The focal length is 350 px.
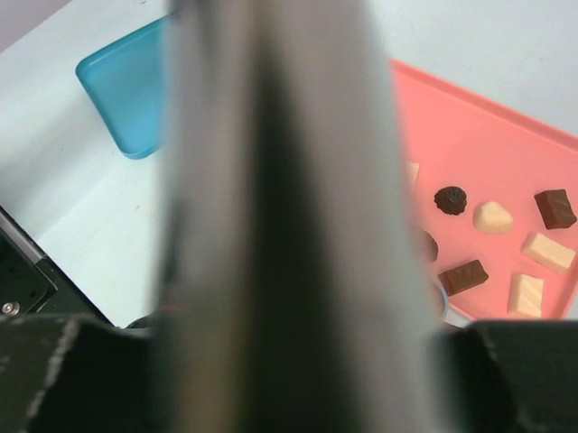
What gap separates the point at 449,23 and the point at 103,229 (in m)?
0.48

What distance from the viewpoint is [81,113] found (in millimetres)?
440

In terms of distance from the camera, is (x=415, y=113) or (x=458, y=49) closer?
(x=415, y=113)

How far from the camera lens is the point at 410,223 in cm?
33.9

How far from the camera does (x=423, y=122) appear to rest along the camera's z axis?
0.38 meters

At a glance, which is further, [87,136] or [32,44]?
[32,44]

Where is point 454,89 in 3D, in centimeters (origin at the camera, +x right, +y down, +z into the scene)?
(18.0, -14.4, 38.9)

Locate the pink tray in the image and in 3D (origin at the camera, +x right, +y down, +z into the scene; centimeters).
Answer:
(488, 145), at (20.3, -7.6, 36.4)

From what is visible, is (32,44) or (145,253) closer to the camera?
(145,253)

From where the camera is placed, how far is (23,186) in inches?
15.98

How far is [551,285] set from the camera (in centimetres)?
30.3

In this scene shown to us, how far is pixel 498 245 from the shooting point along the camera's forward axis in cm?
32.3

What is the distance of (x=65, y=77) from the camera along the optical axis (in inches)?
18.38

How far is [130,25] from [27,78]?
15.5 centimetres

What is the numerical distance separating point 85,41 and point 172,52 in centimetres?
14.1

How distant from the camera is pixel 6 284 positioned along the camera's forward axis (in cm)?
34.8

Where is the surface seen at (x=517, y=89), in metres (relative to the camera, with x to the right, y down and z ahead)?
(0.252, -0.145, 0.392)

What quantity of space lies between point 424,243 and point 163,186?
0.906 feet
